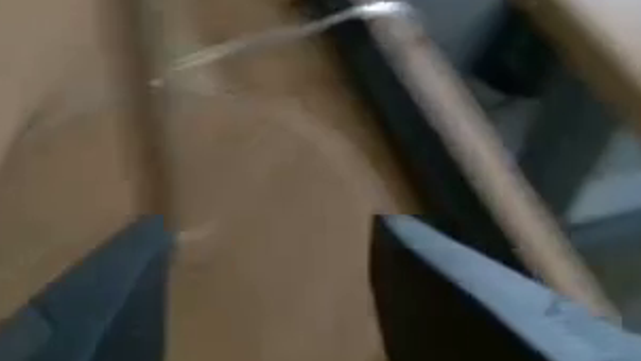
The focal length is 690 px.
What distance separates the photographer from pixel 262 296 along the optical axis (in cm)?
24.4

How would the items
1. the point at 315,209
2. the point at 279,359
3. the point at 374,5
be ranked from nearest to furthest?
the point at 279,359
the point at 315,209
the point at 374,5

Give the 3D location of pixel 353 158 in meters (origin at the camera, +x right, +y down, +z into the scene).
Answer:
(0.012, -0.009, 0.285)

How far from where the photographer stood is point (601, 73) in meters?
0.364

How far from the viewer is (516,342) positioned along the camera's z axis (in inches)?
2.77

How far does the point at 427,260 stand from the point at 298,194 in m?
0.185

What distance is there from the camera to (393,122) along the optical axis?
290mm

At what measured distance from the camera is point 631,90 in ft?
1.154

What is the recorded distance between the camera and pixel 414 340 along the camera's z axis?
0.304ft

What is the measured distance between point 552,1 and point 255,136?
0.642 ft

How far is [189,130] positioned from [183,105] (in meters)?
0.015

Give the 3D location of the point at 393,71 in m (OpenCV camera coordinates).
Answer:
(0.031, -0.048, 0.309)

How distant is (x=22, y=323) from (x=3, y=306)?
18.3 cm

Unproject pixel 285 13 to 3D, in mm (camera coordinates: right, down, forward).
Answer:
(-18, -82, 338)

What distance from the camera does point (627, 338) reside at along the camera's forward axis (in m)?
0.073

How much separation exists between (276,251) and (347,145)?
2.34 inches

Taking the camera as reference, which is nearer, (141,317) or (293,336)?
(141,317)

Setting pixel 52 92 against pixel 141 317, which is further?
pixel 52 92

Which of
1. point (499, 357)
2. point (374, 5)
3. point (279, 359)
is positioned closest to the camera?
point (499, 357)

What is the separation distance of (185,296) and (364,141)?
100 millimetres

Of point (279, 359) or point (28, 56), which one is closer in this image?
point (279, 359)

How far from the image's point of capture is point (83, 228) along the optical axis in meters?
0.252

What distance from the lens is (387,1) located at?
0.337m
